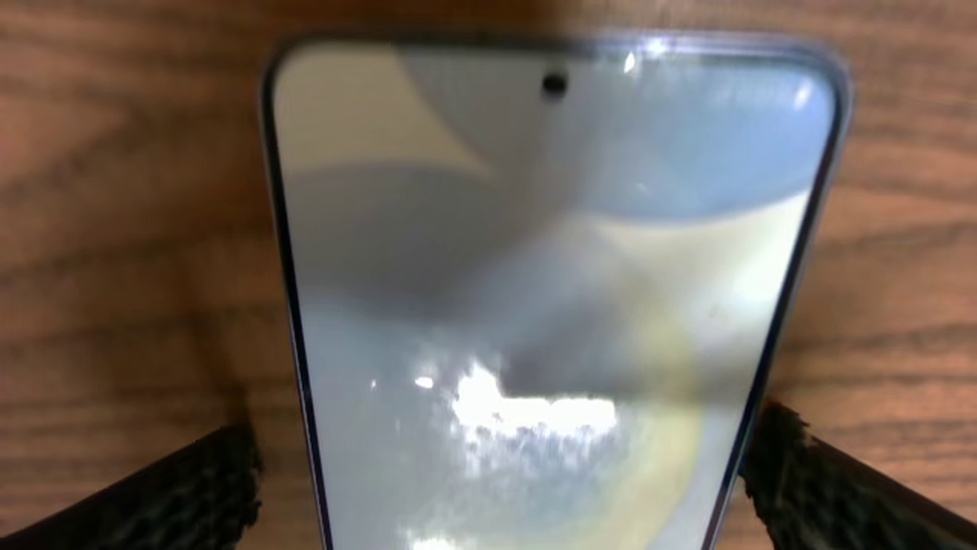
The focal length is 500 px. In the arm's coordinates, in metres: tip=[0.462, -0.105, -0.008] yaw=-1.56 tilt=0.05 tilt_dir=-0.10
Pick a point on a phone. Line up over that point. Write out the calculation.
Phone: pixel (547, 197)
Going straight down, the gripper lands at: (485, 451)
Gap right in the image ~ 0.010 m
Gap up in the image ~ 0.051 m
Image right, in the arm's axes = (cos(yaw), sin(yaw)) = (cos(-1.56), sin(-1.56)) = (0.011, -1.000)
Image up, in the arm's axes = (-sin(yaw), cos(yaw)) = (1.000, 0.011)
Move = gap right * image right + gap up * image up = 0.010 * (0.011, -1.000) + 0.051 * (1.000, 0.011) = (0.051, -0.009) m
New position = tip + move = (0.462, -0.105) + (0.051, -0.009) = (0.513, -0.114) m
Distance to move = sqrt(0.051**2 + (-0.009)**2) = 0.052 m
Lined up before moving (within 0.02 m)? 0.052 >= 0.02, so no
